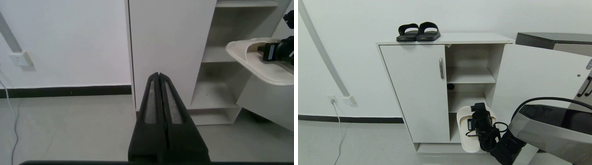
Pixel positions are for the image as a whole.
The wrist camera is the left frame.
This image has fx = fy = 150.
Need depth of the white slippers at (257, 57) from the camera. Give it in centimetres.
34.8 cm
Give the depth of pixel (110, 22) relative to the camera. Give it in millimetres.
614 mm
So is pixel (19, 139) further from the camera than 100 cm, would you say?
No
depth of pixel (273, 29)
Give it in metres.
0.436 m
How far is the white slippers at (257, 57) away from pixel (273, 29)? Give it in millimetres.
179 mm
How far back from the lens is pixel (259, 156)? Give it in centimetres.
60.3 cm
